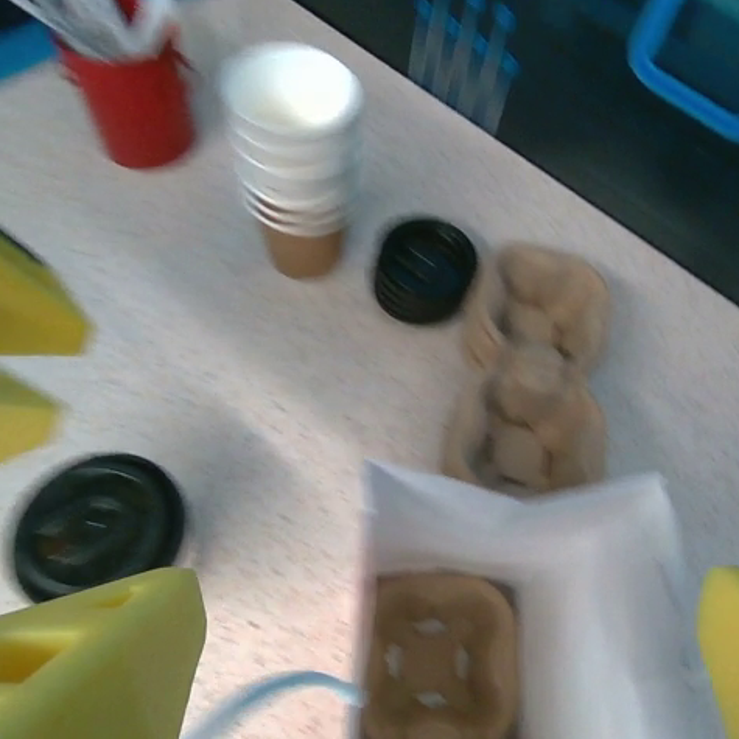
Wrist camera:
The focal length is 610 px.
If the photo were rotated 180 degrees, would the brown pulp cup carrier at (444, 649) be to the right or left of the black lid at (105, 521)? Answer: left
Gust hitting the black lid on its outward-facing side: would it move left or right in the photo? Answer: right
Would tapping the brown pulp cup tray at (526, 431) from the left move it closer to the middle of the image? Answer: no
